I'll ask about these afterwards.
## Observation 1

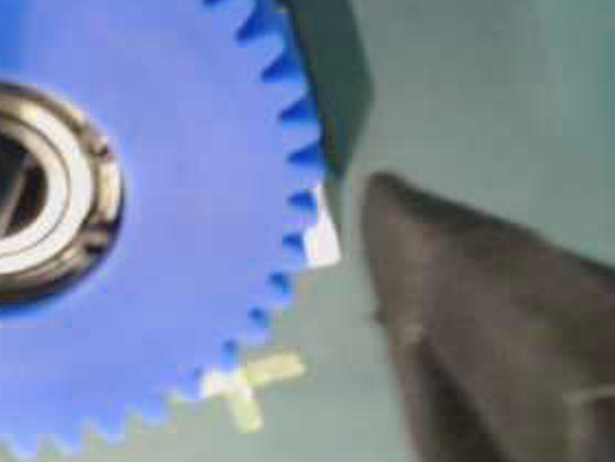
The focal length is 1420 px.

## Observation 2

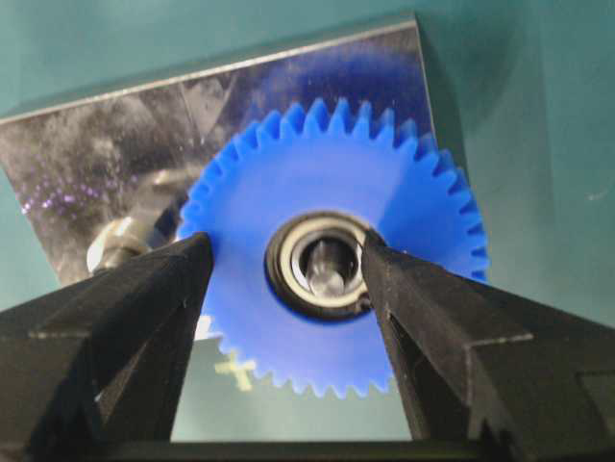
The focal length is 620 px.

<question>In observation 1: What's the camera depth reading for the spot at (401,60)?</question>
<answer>Close to 237 millimeters.</answer>
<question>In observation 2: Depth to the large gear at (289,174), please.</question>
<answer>It's roughly 158 millimeters from the lens.</answer>
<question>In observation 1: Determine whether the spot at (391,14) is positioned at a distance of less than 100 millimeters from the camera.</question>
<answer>no</answer>
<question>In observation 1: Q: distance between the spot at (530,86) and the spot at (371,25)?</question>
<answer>Estimated: 29 millimeters.</answer>
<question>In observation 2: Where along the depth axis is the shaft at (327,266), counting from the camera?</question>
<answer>165 millimeters.</answer>
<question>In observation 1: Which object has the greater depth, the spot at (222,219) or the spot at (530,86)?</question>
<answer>The spot at (530,86), I'd say.</answer>
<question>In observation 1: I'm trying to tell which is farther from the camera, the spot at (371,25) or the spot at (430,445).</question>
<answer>The spot at (371,25), it's more distant.</answer>
